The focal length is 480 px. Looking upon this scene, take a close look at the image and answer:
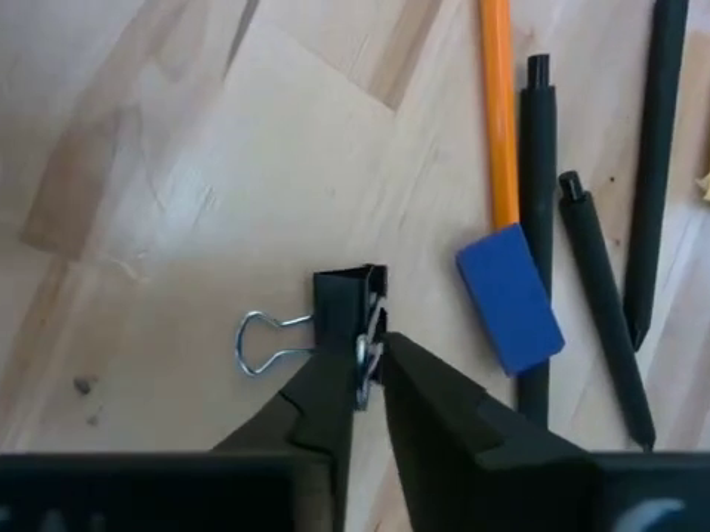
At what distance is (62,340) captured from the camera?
0.092 metres

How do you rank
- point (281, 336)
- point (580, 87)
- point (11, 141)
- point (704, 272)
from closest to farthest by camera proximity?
1. point (11, 141)
2. point (281, 336)
3. point (580, 87)
4. point (704, 272)

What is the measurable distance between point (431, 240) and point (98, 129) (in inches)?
3.64

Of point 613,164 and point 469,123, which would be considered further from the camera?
point 613,164

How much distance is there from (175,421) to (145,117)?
0.067 m

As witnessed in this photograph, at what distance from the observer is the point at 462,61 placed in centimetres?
14.2

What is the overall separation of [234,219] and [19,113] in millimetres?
46

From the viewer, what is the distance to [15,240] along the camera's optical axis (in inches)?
3.36

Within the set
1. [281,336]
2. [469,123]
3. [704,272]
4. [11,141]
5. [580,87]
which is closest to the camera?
[11,141]

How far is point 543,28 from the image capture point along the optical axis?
0.159 meters

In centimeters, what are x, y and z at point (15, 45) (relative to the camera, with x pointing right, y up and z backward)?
(-6.1, 4.0, -8.2)

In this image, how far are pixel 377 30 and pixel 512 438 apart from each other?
105 millimetres

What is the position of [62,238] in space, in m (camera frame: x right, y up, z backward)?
(-0.057, 0.005, -0.090)

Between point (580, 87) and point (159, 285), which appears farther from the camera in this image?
point (580, 87)

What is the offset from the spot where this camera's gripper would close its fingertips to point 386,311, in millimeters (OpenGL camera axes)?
(5, 8, -17)

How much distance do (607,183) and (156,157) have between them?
0.544 feet

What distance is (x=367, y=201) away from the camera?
0.130 metres

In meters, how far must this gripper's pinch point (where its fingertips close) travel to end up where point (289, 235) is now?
0.035

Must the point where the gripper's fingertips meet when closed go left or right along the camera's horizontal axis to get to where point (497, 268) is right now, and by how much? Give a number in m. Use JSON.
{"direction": "right", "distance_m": 0.039}

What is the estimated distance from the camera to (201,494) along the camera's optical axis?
1.35 inches

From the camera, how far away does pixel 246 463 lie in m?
0.034

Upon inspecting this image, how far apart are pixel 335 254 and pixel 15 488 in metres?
0.097

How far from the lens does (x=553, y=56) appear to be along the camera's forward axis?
6.42 inches

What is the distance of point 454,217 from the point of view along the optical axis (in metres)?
0.149

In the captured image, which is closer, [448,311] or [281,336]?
[281,336]

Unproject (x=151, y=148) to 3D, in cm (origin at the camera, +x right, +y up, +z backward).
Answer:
(-4.3, 2.5, -9.7)

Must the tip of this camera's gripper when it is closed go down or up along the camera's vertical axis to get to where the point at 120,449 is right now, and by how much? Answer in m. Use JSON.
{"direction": "down", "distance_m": 0.020}
